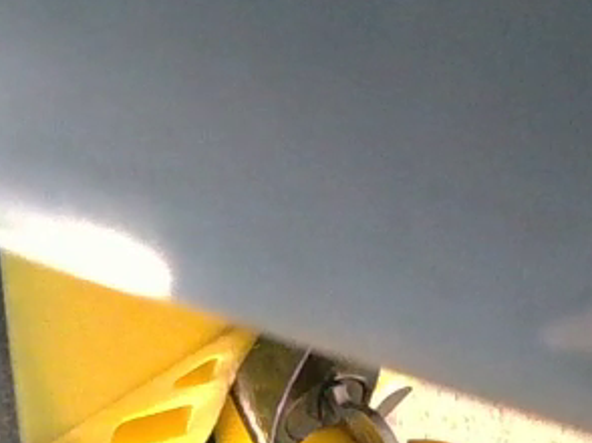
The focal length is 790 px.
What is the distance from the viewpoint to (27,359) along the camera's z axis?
102 millimetres

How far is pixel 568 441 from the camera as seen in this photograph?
0.219 metres

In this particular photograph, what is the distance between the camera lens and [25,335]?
103mm

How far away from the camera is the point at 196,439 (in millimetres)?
113

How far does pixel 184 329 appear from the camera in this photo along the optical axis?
0.096 m

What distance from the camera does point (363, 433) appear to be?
0.091m

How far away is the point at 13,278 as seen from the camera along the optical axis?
0.344 feet

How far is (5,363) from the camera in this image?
0.108 m
